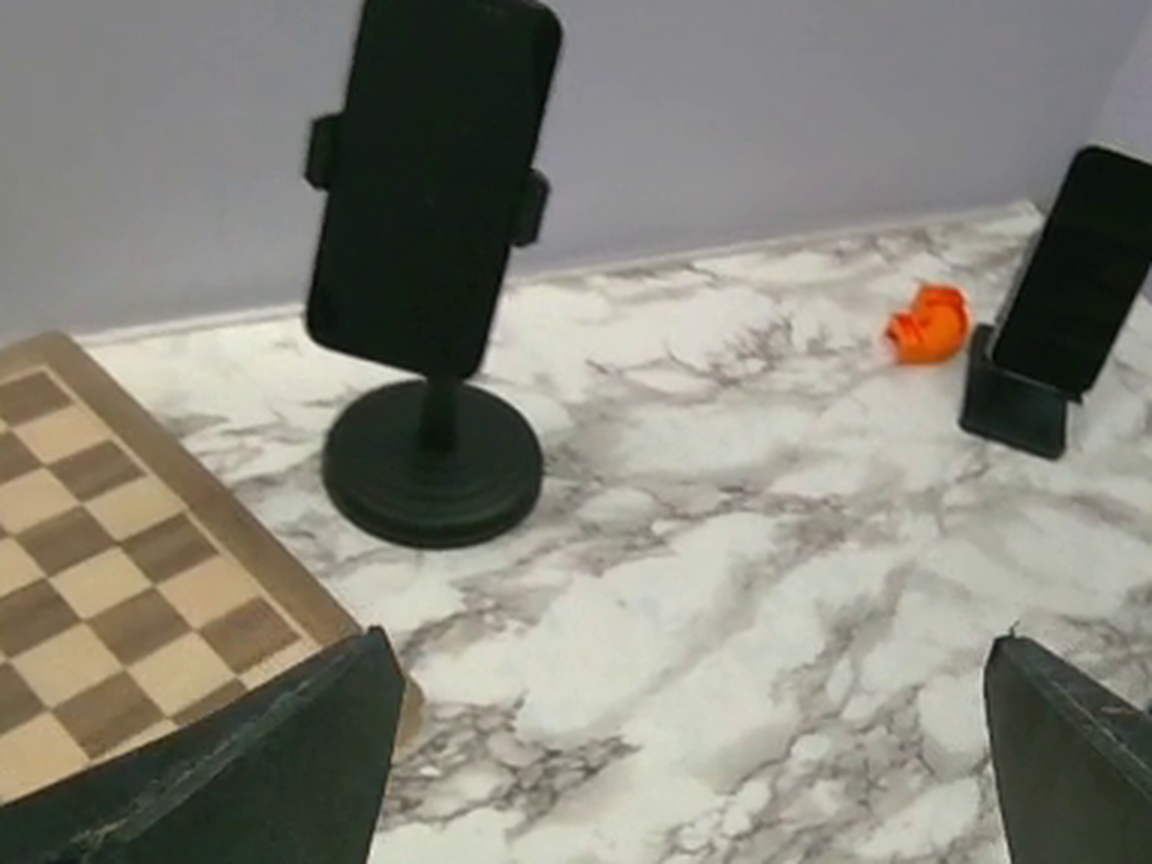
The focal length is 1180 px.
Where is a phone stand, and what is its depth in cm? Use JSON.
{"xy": [1009, 407], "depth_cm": 75.9}
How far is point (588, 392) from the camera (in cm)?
68.6
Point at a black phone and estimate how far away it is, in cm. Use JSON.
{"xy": [1075, 293], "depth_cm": 70.7}
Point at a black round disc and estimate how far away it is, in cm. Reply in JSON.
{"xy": [419, 498], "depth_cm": 58.0}
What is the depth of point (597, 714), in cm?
53.8
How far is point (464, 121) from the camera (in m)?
0.424
